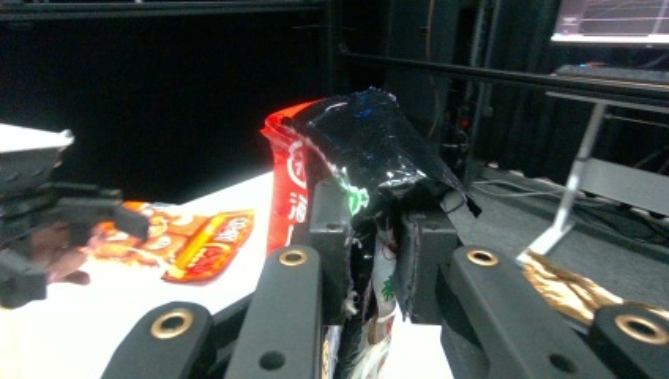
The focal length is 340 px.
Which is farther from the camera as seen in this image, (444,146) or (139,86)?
(444,146)

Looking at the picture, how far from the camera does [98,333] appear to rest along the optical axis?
0.420 metres

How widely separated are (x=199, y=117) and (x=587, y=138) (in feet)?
5.172

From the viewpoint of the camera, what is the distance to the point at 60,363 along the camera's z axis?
1.266 feet

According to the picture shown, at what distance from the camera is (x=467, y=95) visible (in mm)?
2037

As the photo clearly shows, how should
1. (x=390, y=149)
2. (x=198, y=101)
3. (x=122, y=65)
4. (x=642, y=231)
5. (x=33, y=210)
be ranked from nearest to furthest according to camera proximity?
(x=390, y=149), (x=33, y=210), (x=122, y=65), (x=198, y=101), (x=642, y=231)

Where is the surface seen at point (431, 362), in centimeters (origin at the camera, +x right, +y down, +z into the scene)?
(10.9, 19.4, 38.1)

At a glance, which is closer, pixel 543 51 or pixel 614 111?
pixel 614 111

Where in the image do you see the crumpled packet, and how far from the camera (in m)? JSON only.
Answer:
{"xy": [355, 135], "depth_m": 0.102}

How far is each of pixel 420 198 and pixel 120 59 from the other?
130.9 centimetres

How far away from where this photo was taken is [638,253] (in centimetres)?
151.9

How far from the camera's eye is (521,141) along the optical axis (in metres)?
2.074

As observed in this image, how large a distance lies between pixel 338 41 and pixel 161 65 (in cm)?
75.1

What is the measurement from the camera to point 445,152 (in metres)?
1.846

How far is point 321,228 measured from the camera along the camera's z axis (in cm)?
7.6

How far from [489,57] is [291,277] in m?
1.649

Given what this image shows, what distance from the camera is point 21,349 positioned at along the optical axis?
40.3 cm

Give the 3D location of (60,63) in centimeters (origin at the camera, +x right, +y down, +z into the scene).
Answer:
(-80.5, -36.9, 100.4)
